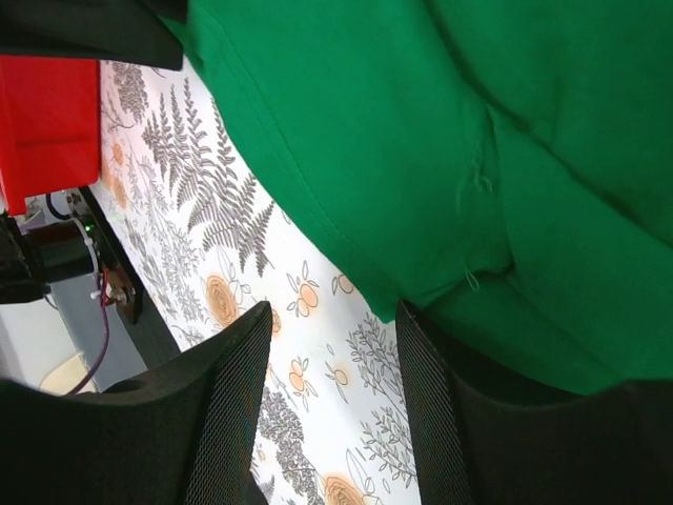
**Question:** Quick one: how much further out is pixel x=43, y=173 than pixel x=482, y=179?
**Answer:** 10 in

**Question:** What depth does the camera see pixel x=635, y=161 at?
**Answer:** 4 in

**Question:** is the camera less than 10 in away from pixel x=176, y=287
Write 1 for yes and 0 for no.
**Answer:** 0

